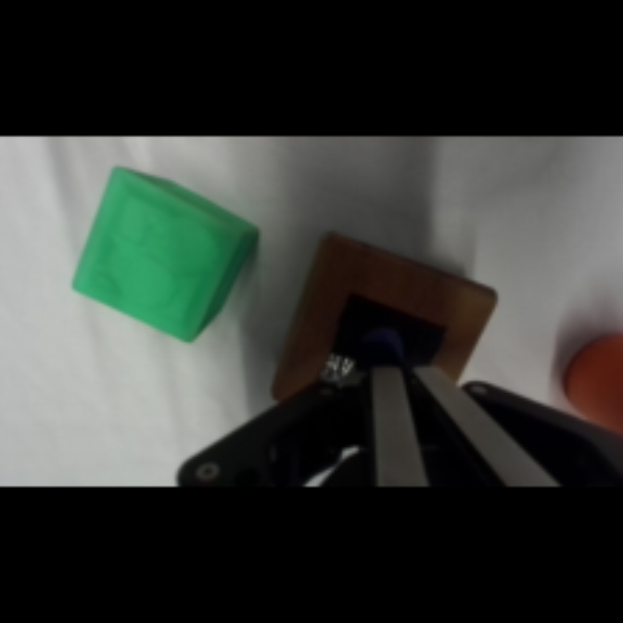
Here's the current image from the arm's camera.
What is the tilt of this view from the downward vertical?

Approximately 14 degrees

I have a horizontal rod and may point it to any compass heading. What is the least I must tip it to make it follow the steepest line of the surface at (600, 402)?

Approximately 82 degrees

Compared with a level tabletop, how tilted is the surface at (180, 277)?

Approximately 2 degrees

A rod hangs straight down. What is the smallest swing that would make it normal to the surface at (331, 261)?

Approximately 5 degrees

